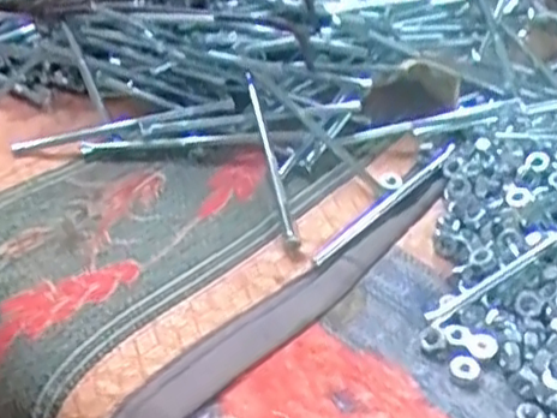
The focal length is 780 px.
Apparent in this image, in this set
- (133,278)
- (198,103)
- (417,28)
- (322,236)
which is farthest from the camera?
(417,28)

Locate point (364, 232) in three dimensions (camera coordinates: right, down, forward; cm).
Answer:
(5.1, 1.4, 46.2)

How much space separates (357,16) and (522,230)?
0.20 metres

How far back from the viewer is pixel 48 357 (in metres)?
0.37

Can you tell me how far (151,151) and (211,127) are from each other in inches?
1.68

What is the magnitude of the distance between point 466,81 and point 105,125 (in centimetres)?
26.0

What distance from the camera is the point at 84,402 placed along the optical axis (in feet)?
1.17

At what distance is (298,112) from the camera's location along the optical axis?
0.52 m

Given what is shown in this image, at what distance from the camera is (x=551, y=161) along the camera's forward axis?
0.48 metres

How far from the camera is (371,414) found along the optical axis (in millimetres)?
367

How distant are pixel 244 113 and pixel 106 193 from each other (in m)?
0.11

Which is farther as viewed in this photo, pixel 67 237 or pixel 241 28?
pixel 241 28

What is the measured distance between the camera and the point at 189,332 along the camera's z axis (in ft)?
1.28

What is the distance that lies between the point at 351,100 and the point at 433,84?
0.202 feet

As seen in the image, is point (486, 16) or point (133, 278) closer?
point (133, 278)

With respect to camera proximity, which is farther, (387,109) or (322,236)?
(387,109)

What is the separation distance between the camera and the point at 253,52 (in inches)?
21.40

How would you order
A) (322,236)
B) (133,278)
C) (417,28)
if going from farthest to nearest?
(417,28), (322,236), (133,278)

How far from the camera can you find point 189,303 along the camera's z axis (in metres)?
0.40

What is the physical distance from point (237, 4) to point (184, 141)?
116 mm

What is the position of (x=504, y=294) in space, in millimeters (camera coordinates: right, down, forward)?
(121, 46, 421)

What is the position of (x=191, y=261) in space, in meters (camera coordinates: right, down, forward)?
(-0.048, 0.029, 0.427)

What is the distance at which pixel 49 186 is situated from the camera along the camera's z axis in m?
0.47
